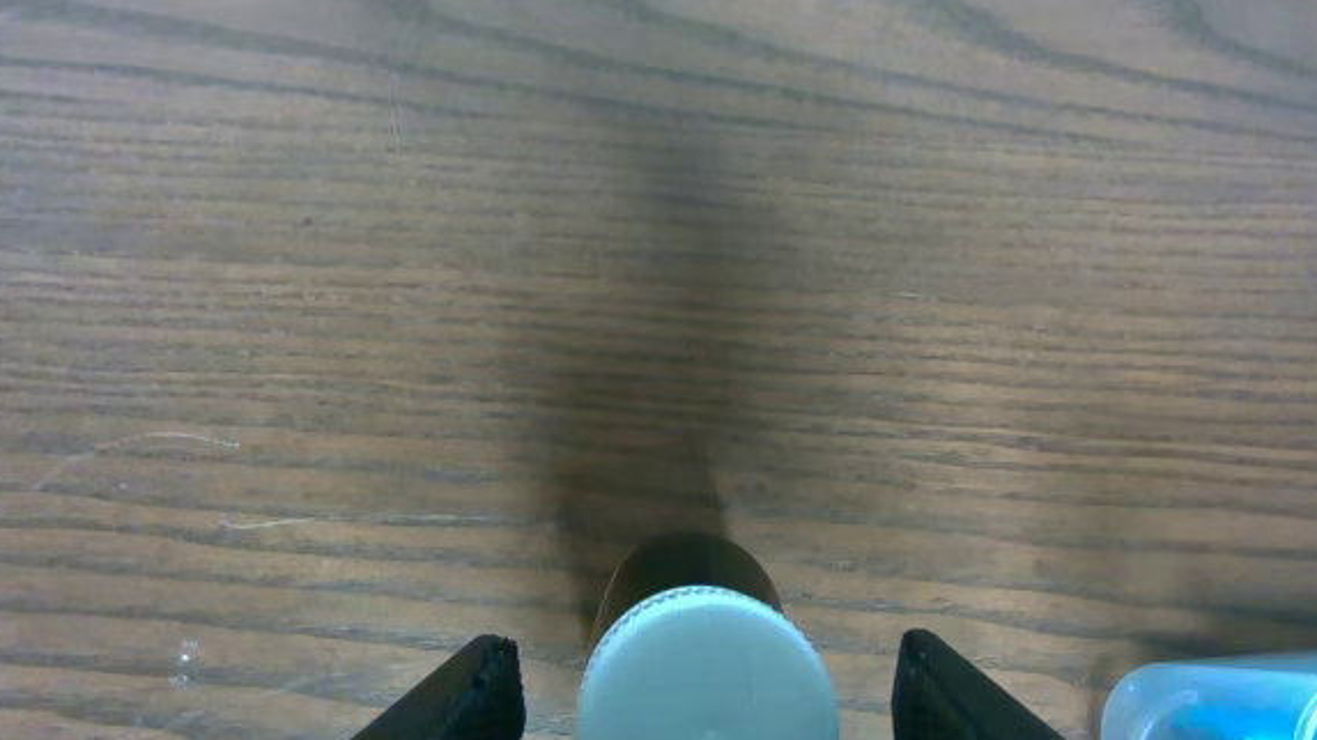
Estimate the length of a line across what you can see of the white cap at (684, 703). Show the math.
Real size ≈ 2.8 cm
Edge pixels: (580, 703), (835, 703)
Size in the image = 835 - 580 = 255 px
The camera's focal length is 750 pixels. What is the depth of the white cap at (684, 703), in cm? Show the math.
Distance from the camera = focal length × real size / size in the image = 750 × 2.8 / 255 = 8.2 cm
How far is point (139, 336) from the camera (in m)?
0.197
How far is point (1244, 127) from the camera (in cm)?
24.1
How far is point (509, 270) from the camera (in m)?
0.210
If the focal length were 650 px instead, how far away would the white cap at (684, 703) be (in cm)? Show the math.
Distance from the camera = focal length × real size / size in the image = 650 × 2.8 / 255 = 7.1 cm
